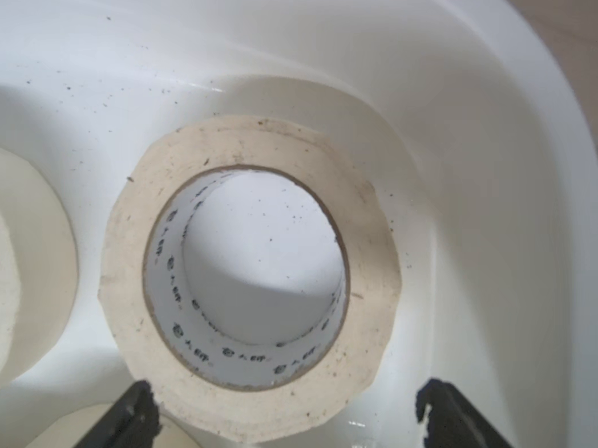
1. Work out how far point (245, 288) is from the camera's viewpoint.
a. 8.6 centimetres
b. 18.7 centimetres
b
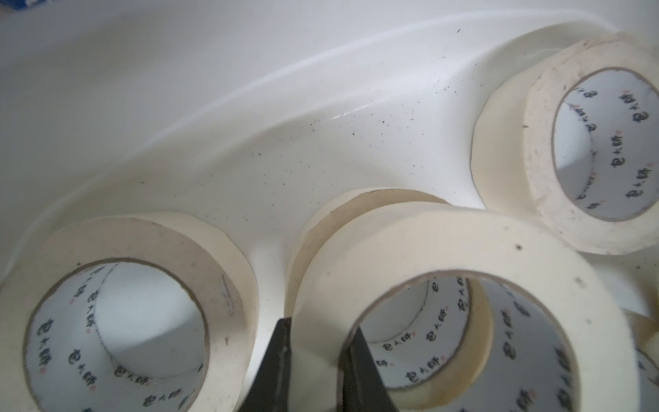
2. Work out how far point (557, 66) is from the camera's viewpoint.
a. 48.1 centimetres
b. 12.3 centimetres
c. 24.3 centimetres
b
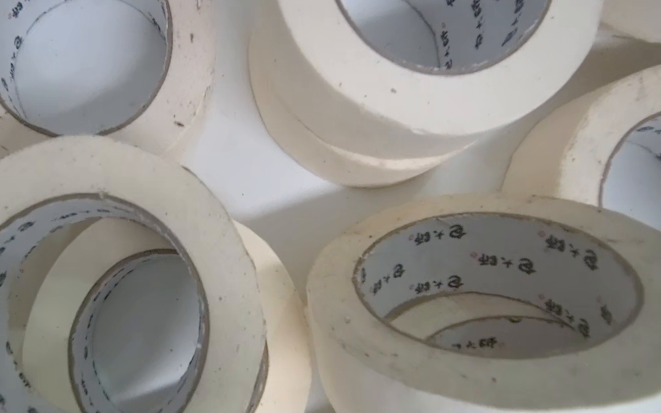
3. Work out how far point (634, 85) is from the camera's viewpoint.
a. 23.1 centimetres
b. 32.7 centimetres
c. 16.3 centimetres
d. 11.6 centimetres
a
